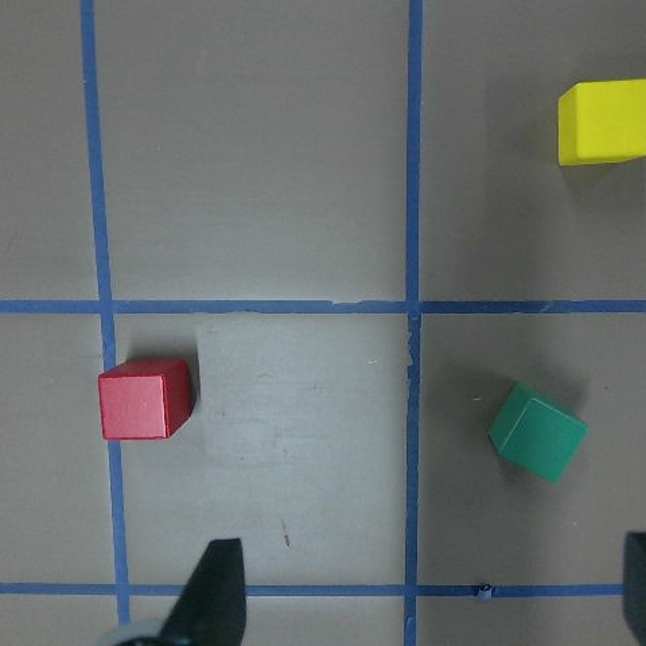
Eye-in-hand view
### hmm, the red block near 144,396... left of my hand or right?
left

### What advance is still needed to bring the fingertips level with the red block near 144,396 (inches)? Leave out the unit.
10.9

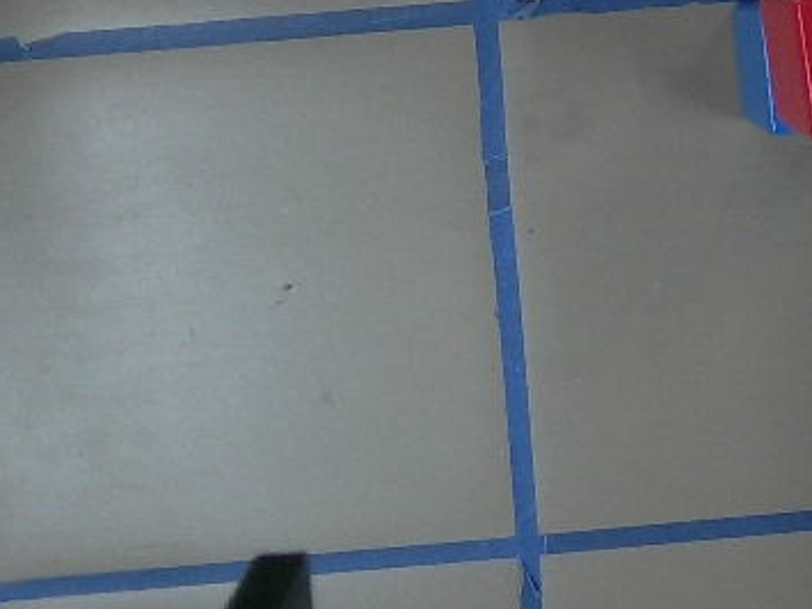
### hmm, the blue block near 755,83... left of my hand or right?
right

### What advance is still needed to bring the fingertips level with the blue block near 755,83 (inches)? Leave out the unit.
10.4

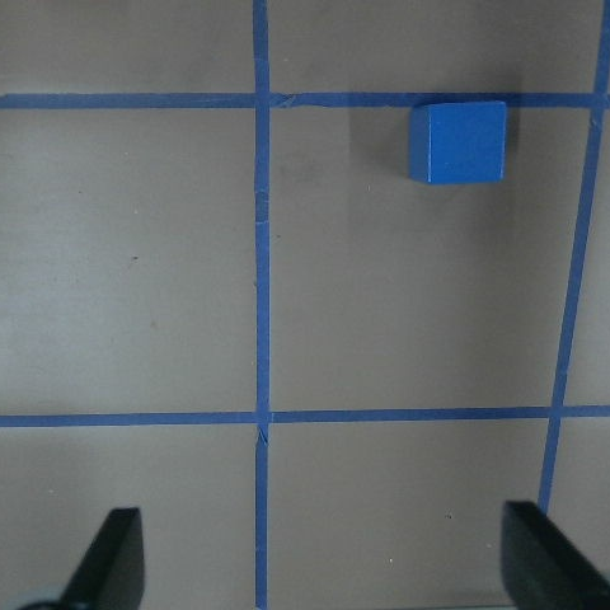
### hmm, the blue block near 456,139... left of my hand or right?
right

### What advance is still needed to bring the fingertips level with the blue block near 456,139 (inches)? Leave out the unit.
9.0

